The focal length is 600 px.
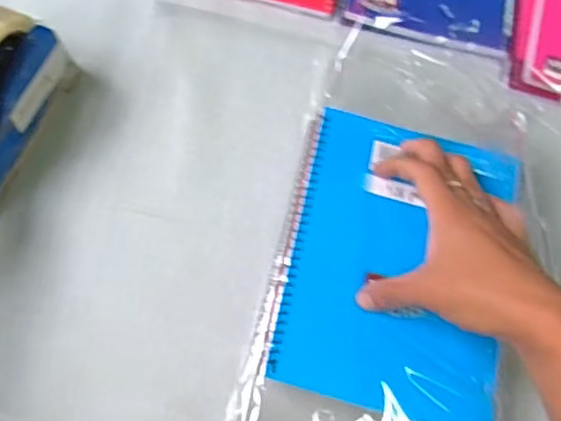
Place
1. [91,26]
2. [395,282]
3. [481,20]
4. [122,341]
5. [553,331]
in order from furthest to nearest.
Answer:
[481,20] > [91,26] > [122,341] > [395,282] > [553,331]

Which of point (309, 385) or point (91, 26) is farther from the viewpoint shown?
point (91, 26)

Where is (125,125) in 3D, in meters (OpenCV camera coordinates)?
(-0.129, -0.070, 0.482)

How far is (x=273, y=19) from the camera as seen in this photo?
52.2 cm

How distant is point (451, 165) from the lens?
43.5 cm

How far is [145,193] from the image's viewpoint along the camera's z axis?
47.1 centimetres

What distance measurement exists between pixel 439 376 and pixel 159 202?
0.763ft

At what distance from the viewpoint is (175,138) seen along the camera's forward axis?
0.487 meters

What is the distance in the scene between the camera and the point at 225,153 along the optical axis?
1.613 feet

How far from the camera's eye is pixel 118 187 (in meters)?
0.470

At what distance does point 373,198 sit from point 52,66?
262 mm

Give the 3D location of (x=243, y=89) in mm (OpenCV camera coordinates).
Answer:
(-32, -104, 506)

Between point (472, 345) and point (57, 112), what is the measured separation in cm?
35.3

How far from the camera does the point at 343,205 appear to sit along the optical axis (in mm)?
435

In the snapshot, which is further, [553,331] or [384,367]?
[384,367]

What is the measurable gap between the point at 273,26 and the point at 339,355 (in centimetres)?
28.2

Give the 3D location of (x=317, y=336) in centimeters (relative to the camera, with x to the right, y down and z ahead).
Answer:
(2.3, 8.3, 41.3)

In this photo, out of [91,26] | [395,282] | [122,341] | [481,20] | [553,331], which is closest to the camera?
[553,331]

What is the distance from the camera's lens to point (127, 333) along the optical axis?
0.447 metres

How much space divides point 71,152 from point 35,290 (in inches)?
4.47

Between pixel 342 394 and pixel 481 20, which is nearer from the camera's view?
pixel 342 394

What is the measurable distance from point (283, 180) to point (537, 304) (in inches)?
8.38

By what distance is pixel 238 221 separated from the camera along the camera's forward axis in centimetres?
48.0
